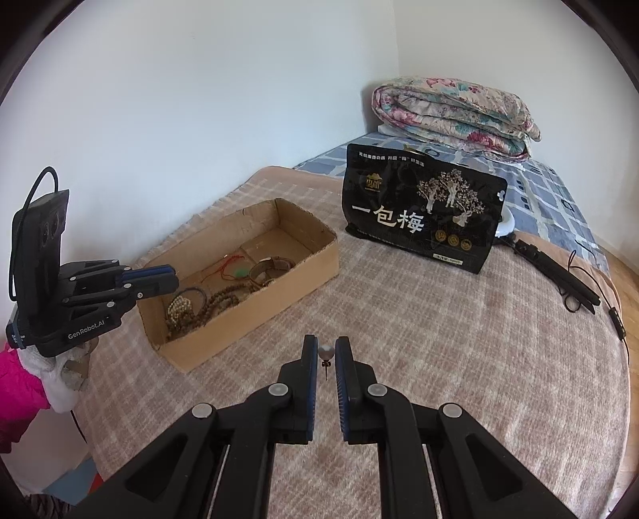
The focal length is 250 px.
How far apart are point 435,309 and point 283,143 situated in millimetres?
633

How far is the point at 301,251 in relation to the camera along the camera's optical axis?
375 mm

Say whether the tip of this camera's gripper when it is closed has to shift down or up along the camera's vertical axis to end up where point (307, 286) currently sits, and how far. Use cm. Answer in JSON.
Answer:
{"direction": "up", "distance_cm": 2.6}

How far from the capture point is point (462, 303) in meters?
0.285

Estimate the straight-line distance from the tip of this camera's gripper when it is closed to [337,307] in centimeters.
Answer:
17.4

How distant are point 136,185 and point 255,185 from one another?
11.87 inches

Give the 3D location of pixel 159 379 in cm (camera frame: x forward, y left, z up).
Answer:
(24.2, 20.5, -12.8)

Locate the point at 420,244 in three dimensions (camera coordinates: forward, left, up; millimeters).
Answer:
(340, -146, 49)

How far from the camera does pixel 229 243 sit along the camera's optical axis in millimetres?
382

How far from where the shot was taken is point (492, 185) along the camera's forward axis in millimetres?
245

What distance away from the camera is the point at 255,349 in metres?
0.268

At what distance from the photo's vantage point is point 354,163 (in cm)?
33.6

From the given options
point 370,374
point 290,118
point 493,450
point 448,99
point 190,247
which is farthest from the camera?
point 448,99

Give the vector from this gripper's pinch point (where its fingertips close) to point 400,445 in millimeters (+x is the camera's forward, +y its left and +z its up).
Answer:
(-76, -20, -10)

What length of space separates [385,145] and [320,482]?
1019 millimetres

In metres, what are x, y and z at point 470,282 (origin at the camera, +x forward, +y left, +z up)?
(0.310, -0.216, -0.007)

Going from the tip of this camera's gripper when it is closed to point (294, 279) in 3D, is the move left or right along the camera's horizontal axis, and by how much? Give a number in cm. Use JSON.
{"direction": "left", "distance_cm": 3.2}

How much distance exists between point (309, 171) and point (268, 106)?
23.1cm

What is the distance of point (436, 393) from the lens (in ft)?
0.691

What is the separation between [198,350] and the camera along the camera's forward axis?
0.238 meters

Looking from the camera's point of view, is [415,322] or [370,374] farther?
[415,322]

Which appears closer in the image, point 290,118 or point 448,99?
point 290,118

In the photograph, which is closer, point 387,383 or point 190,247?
point 387,383

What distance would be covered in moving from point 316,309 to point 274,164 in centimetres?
53.6

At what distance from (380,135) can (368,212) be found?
84.4cm

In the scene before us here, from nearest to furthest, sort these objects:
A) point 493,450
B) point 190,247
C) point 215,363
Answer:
point 493,450 → point 215,363 → point 190,247

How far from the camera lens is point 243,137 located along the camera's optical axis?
0.533 meters
